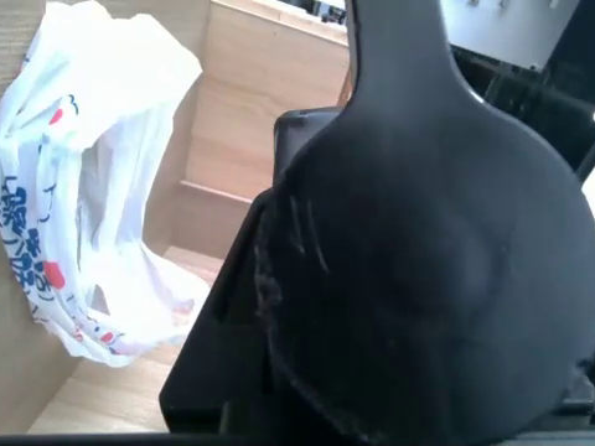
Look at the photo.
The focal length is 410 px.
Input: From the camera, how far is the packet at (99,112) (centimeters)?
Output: 29.2
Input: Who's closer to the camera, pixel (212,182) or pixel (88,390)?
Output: pixel (88,390)
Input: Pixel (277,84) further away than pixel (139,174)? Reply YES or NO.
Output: YES
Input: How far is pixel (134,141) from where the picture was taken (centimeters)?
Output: 45.1
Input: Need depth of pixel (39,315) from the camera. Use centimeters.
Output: 41.4
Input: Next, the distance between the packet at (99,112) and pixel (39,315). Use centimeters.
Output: 24.3
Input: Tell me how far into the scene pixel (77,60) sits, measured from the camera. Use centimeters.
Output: 29.5
